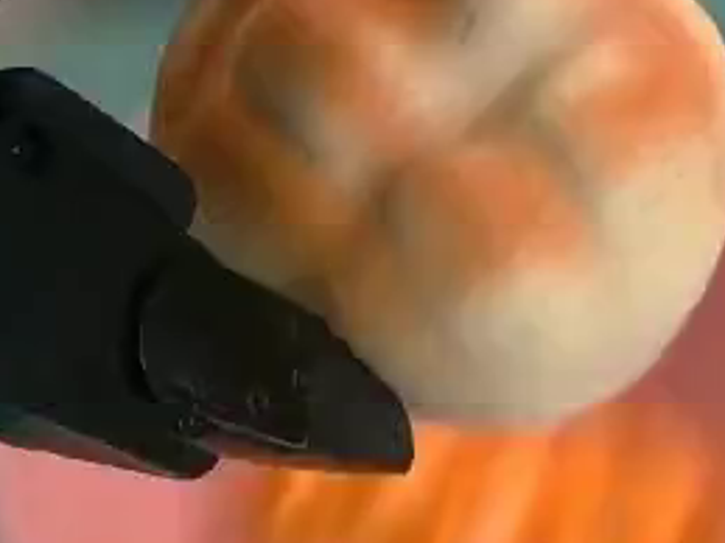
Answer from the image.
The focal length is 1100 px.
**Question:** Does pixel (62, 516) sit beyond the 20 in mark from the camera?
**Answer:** no

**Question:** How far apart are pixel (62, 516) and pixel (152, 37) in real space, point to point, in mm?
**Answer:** 279 mm

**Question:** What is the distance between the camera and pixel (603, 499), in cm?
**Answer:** 22.7 cm

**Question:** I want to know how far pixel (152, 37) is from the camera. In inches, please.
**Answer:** 17.7 in

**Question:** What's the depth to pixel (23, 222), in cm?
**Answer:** 8.3 cm

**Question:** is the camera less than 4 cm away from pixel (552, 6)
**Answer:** no

